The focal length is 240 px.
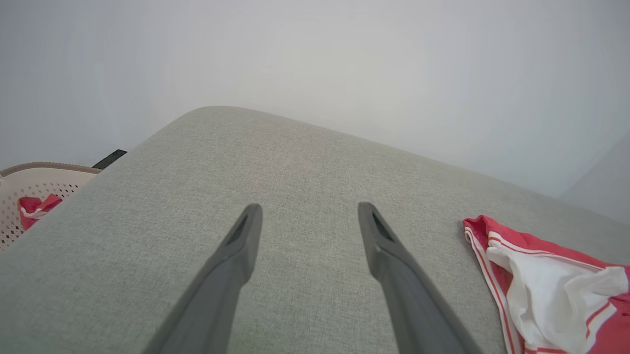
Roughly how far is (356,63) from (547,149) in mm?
552

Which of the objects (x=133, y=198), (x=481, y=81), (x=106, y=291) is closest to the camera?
(x=106, y=291)

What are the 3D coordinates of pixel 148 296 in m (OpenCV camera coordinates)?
(-0.125, 0.096, 0.178)

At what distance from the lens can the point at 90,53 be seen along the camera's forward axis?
0.61 metres

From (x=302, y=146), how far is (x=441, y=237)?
0.735 feet

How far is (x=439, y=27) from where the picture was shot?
469mm

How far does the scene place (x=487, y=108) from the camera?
1.839 ft

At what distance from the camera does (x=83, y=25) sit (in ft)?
1.85

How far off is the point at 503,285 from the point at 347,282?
16.3 centimetres

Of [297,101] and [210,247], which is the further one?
[297,101]

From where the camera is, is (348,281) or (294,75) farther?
(294,75)

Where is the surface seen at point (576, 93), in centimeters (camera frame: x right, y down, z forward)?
(60.4, -17.6, 51.3)

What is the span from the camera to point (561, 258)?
253 millimetres

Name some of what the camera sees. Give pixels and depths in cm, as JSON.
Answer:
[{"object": "garment", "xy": [551, 289], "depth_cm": 22.4}]

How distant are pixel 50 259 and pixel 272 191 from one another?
198 mm

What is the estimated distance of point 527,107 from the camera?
1.795 feet

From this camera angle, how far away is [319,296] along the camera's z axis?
20.1cm

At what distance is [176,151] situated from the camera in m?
0.31
